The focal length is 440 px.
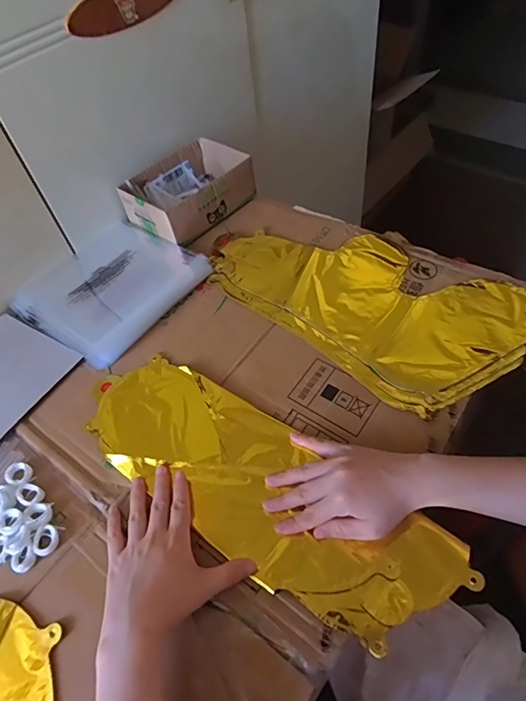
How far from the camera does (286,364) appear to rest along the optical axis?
0.55 meters

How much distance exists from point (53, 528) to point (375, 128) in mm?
1825

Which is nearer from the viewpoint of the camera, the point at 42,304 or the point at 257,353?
the point at 257,353

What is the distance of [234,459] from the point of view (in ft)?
1.56

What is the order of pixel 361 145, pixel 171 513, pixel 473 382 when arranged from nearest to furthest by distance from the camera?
pixel 171 513
pixel 473 382
pixel 361 145

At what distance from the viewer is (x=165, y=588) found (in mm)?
368

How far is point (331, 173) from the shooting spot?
4.607 ft

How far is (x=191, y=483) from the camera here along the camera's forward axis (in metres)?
0.46

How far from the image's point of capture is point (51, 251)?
681 mm

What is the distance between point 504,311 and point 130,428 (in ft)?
1.60

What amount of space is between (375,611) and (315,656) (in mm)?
62

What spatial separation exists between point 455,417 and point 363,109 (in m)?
1.08

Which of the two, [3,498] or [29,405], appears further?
[29,405]

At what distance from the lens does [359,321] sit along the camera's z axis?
57.5cm

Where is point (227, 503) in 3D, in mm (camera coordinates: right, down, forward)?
(-36, 156, 451)

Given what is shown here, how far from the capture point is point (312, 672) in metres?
0.36

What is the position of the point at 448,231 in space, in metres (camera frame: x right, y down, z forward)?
(0.881, -0.564, 2.104)

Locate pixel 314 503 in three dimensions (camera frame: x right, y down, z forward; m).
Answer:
(0.049, 0.144, 0.417)

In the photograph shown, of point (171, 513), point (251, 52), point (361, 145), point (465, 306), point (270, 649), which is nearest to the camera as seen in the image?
point (270, 649)

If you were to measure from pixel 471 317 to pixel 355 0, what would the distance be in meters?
0.91

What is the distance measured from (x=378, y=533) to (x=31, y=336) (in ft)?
1.67

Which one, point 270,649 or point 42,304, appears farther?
point 42,304

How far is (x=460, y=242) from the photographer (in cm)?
211.5
